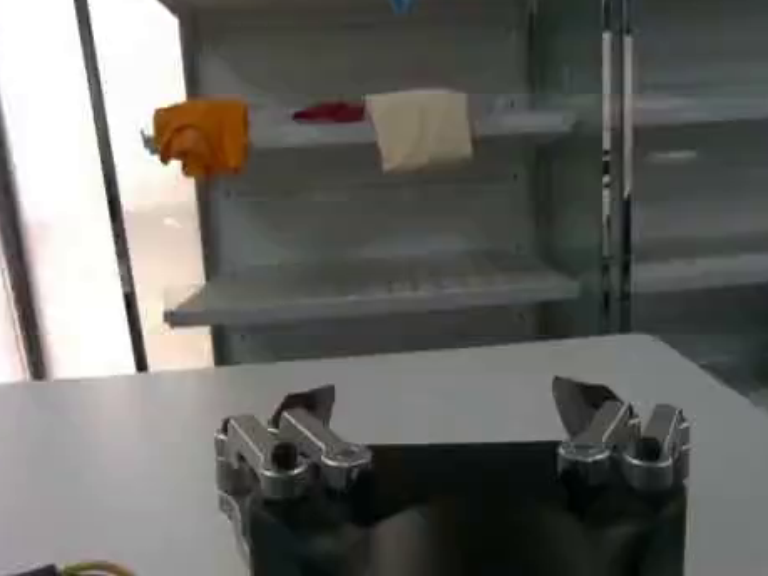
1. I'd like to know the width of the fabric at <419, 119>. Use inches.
7.6 inches
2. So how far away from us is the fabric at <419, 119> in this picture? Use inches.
44.9 inches
